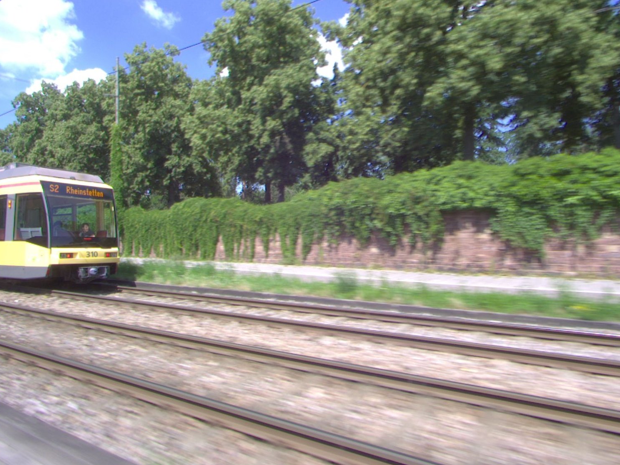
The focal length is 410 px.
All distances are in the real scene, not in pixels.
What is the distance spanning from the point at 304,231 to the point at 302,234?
0.17 metres

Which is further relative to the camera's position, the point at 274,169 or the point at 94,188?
the point at 274,169

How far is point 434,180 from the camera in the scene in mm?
13155

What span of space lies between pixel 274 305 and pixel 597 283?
27.1 ft

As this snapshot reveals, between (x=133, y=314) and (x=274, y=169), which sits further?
(x=274, y=169)

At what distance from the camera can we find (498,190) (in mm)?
11759

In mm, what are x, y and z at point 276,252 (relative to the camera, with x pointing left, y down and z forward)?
(1448, 845, 18328)

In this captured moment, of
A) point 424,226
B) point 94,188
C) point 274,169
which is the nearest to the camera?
point 94,188

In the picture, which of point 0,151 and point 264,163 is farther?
point 0,151

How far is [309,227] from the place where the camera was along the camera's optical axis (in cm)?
1678

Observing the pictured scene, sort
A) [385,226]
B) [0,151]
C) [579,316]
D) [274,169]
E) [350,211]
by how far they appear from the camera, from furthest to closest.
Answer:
[0,151], [274,169], [350,211], [385,226], [579,316]

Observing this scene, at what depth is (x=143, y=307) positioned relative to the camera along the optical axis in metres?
8.95

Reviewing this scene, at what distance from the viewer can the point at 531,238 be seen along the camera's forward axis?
37.4ft

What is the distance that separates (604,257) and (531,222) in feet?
6.66

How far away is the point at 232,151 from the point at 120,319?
21.8 m

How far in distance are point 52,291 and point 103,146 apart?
33223 millimetres

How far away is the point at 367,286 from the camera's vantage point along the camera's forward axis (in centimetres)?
935

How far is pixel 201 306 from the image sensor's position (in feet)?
31.2

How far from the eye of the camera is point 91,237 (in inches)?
451

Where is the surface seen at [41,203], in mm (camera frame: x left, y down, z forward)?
(10017, -1040, 15949)

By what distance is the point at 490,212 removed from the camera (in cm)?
1229

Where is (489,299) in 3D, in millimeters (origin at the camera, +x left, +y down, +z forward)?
(-3425, 1226, 7561)

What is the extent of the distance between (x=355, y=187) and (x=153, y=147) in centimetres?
2055
